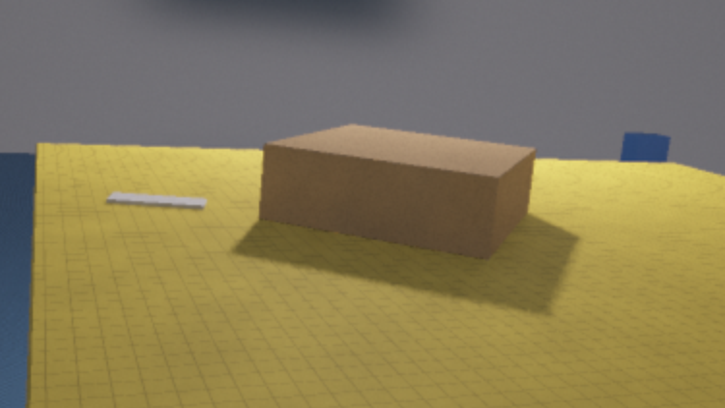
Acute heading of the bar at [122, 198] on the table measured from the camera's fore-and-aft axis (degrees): 83
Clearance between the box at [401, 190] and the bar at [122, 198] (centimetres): 6
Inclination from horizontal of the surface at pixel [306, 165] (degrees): 90
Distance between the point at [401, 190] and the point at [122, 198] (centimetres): 26
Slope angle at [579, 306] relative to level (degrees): 0
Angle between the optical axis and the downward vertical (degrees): 78
